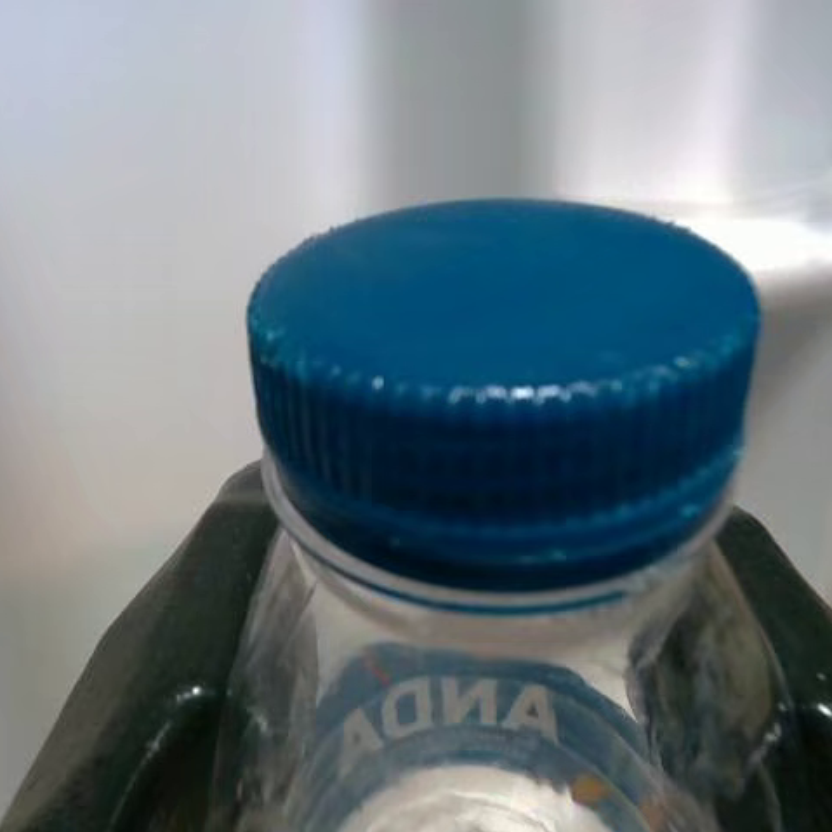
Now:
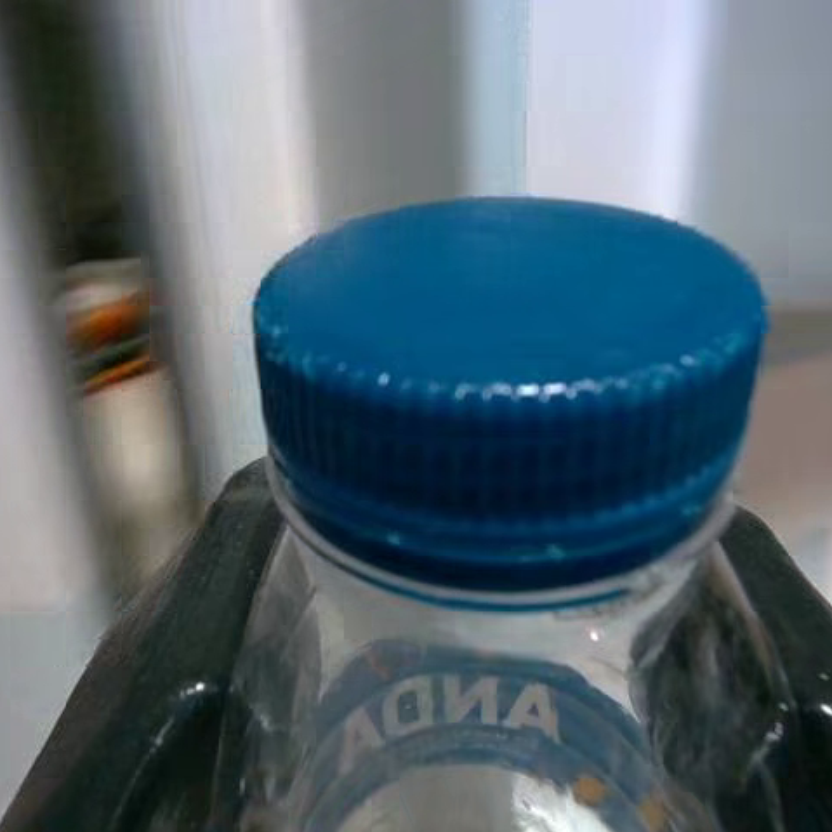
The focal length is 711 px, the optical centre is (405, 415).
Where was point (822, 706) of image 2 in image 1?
on the gripper
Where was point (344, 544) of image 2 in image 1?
on the gripper
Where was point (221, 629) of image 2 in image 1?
on the gripper
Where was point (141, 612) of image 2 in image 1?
on the gripper
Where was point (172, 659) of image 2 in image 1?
on the gripper
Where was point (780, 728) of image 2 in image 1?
on the gripper
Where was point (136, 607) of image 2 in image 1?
on the gripper
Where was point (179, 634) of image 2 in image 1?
on the gripper
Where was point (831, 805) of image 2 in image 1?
on the gripper
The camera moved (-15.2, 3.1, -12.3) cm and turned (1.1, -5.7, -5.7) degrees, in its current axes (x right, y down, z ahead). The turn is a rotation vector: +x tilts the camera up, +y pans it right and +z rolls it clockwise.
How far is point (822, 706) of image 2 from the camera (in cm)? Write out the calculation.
Match in image 1: it moves with the camera, so can't triangulate
Depth ≈ 6.0 cm
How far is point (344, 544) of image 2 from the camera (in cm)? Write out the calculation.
Match in image 1: it moves with the camera, so can't triangulate
Depth ≈ 6.4 cm
